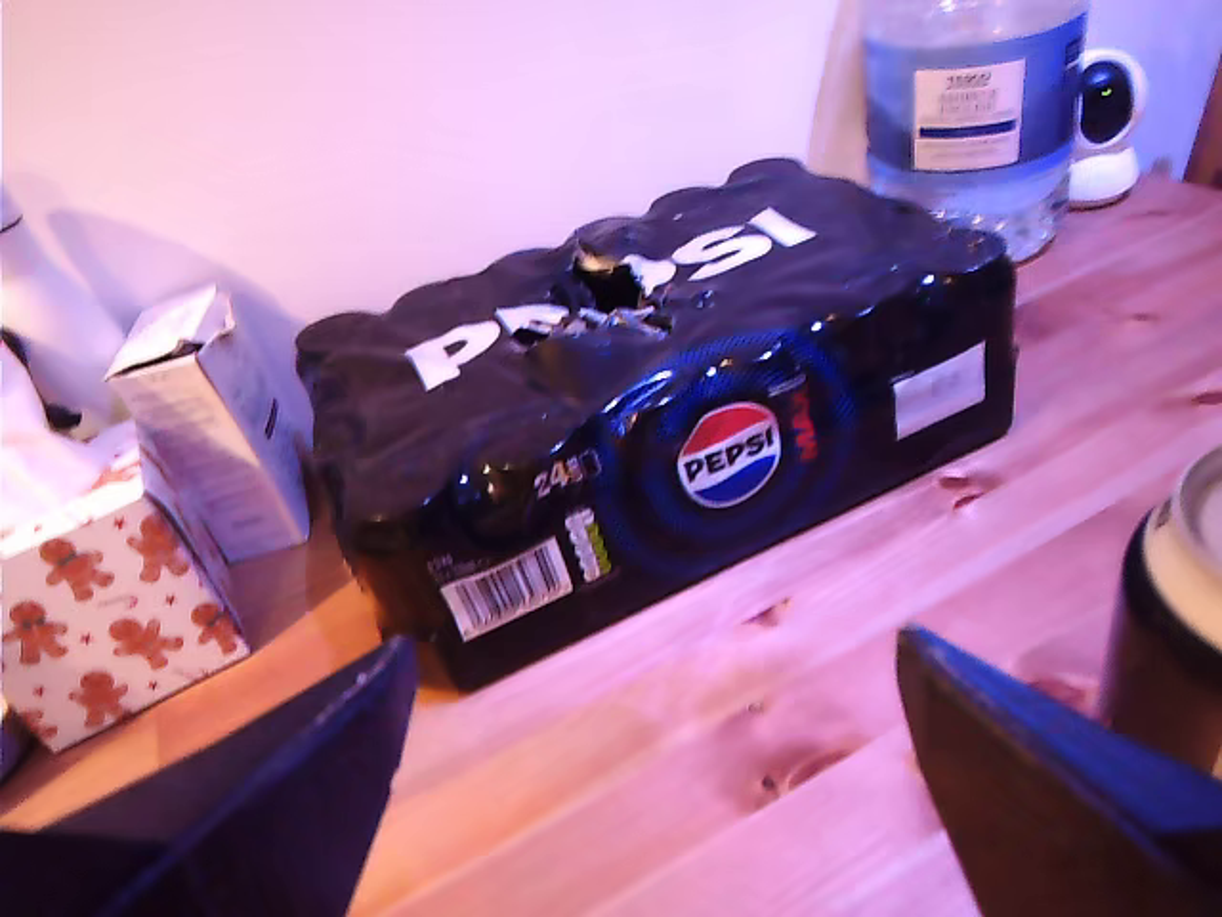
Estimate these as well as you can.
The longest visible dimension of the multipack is 375 mm.
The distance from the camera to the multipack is 424 mm.
